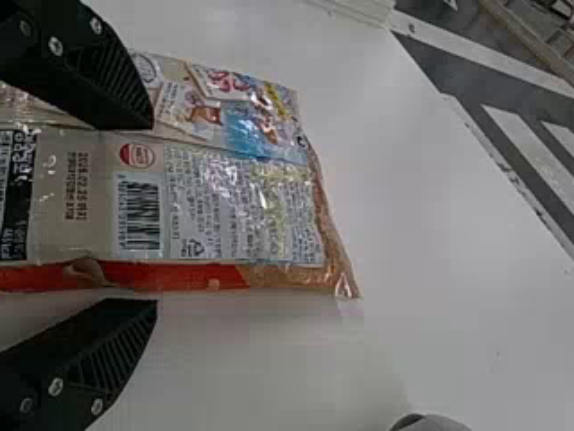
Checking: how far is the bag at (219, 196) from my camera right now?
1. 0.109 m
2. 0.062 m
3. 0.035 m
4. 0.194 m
4
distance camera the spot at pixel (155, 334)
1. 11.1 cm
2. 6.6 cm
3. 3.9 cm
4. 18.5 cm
4
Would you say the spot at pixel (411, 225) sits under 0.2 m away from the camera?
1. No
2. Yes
1
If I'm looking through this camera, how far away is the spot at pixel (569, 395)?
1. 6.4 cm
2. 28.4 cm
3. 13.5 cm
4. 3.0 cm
2
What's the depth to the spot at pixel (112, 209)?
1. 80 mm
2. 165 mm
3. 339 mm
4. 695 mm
2
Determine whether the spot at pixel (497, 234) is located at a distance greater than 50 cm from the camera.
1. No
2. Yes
1
